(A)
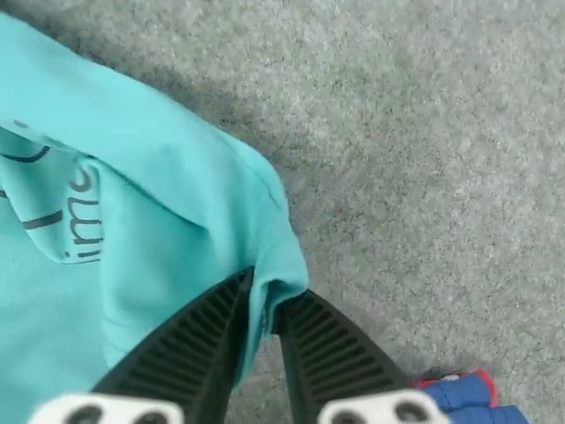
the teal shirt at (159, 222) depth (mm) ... 155
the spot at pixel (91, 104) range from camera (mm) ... 137
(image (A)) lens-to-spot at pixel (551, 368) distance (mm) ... 289
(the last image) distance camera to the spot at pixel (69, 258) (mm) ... 157
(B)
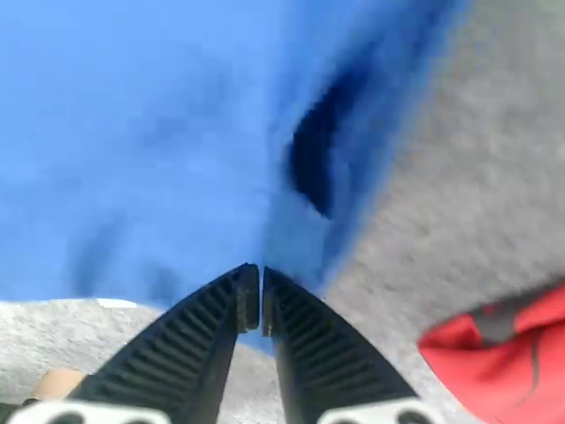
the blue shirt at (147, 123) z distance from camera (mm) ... 138
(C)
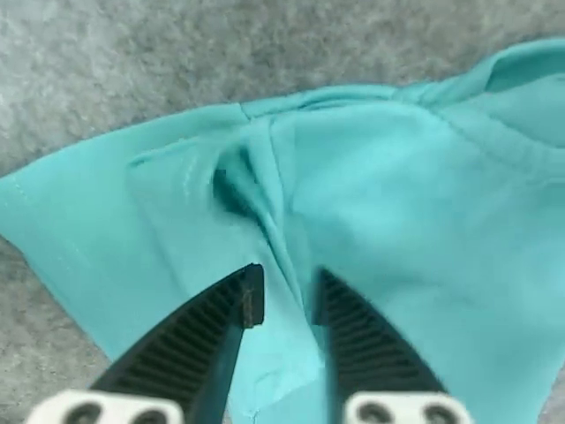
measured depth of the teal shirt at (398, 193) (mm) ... 132
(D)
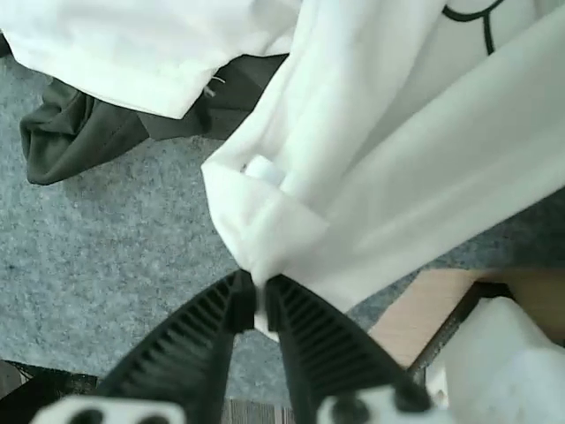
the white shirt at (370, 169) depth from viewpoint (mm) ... 153
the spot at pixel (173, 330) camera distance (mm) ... 99
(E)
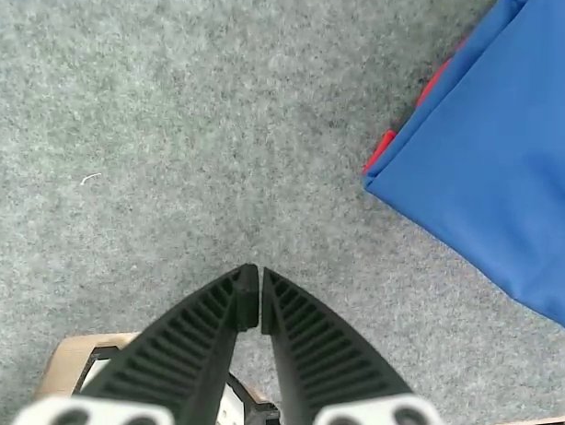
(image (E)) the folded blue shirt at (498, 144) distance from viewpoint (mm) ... 207
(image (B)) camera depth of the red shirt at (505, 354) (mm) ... 153
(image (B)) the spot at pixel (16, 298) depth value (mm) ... 212
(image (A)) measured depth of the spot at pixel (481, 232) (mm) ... 249
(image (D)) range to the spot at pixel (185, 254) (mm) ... 229
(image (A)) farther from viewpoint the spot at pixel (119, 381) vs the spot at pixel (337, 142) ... spot at pixel (337, 142)
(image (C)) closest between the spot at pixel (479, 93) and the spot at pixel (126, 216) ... spot at pixel (479, 93)
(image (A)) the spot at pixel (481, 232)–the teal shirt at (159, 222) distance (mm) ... 194
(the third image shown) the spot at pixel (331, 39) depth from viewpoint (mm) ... 120
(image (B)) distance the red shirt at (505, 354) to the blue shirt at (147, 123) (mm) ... 148
